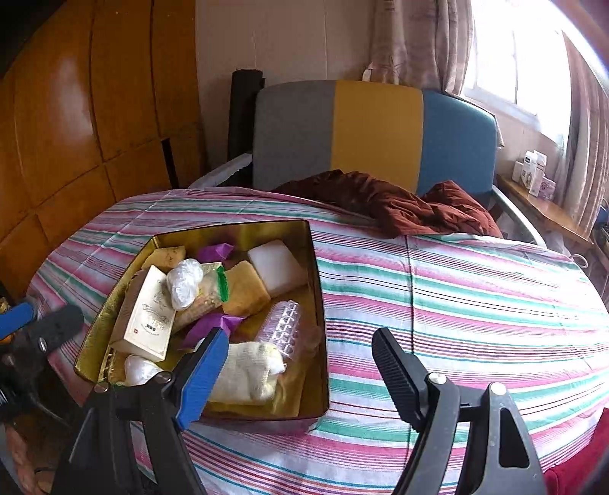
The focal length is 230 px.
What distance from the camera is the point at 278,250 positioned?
1.138 ft

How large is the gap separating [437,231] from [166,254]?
0.490 metres

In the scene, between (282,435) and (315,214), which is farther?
(315,214)

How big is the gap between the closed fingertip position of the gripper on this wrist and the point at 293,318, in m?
0.107

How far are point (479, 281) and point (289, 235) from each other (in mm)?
337

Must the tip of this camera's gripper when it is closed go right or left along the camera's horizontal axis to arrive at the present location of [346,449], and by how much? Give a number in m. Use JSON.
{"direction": "right", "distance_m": 0.040}

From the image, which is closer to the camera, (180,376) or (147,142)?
(180,376)

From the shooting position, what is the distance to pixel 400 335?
24.8 centimetres

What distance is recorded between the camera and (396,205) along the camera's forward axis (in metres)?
0.404

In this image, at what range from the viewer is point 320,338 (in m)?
0.212

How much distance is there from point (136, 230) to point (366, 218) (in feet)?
1.800

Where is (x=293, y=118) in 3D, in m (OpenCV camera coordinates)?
(-0.024, -0.649, 0.883)

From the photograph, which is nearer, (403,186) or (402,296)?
(402,296)

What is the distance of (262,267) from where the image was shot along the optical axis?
12.54 inches

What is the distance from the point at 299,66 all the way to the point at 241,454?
4.705 feet

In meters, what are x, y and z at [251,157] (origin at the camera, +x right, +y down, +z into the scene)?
(-0.225, -0.515, 1.018)

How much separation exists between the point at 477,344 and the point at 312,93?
1047 millimetres

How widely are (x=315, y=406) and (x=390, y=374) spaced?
0.461 ft

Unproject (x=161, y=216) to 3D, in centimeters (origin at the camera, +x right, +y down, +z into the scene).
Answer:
(-35.8, -12.9, 52.7)

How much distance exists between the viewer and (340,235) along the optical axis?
0.410 m

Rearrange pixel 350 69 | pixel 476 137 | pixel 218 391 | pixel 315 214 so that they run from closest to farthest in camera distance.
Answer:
pixel 218 391
pixel 315 214
pixel 476 137
pixel 350 69

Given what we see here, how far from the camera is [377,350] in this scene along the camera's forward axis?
0.336ft

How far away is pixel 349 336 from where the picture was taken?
25.2 centimetres

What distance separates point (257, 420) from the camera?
0.139m

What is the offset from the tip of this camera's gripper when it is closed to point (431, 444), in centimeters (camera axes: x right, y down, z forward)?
(3.4, 1.1, -8.8)

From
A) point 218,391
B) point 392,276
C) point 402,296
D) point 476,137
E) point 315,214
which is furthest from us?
point 476,137

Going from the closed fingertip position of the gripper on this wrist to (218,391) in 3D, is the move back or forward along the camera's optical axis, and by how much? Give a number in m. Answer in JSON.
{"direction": "forward", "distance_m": 0.034}
